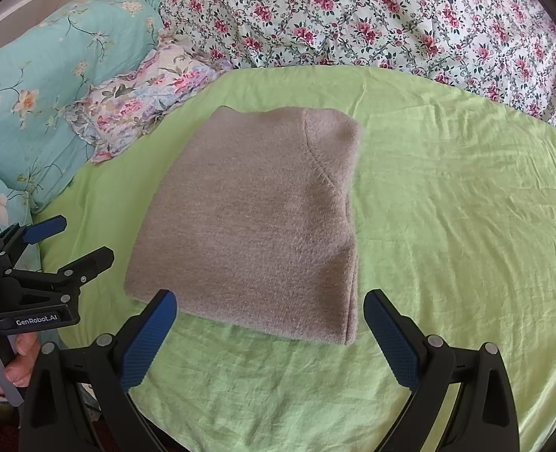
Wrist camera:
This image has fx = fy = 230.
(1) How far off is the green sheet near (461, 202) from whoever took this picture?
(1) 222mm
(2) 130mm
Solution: 1
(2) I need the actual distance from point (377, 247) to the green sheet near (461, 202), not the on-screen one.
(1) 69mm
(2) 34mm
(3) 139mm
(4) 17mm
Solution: 3
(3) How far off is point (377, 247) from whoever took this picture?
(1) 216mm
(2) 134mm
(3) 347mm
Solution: 1
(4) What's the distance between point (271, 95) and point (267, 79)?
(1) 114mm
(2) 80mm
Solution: 2
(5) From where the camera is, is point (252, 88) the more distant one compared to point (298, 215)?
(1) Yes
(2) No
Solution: 1
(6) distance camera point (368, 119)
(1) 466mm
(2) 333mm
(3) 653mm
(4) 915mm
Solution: 2
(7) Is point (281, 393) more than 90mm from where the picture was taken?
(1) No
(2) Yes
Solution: 2
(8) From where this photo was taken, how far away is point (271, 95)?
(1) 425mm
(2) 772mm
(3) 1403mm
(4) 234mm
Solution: 1
